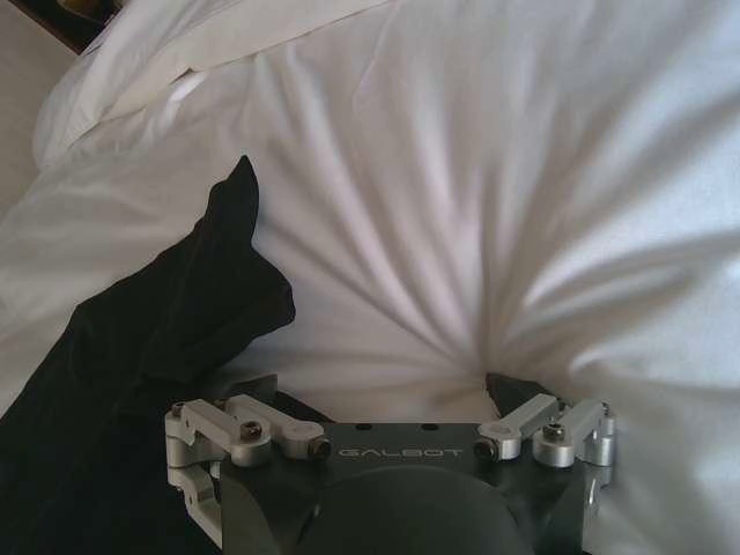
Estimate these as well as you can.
Input: Need the closer of the point at [574, 289] and the point at [461, 149] to the camera.
(A) the point at [574, 289]
(B) the point at [461, 149]
Output: A
Input: Find the distance between the point at [516, 343] and the camera.
(A) 42 millimetres
(B) 89 millimetres
(C) 20 millimetres
(D) 187 millimetres
Output: D
Input: Find the difference in distance from the camera, the point at [172, 244] versus the point at [644, 53].
(A) 281 millimetres
(B) 1036 millimetres
(C) 147 millimetres
(D) 540 millimetres
Output: C
Input: From the viewpoint of this shot, is the point at [348, 434] under 200 millimetres away?
(A) No
(B) Yes
Output: B
Input: How far away does the point at [145, 303] sit from the point where this was shot?
(A) 169 millimetres
(B) 87 millimetres
(C) 45 millimetres
(D) 328 millimetres
Output: D
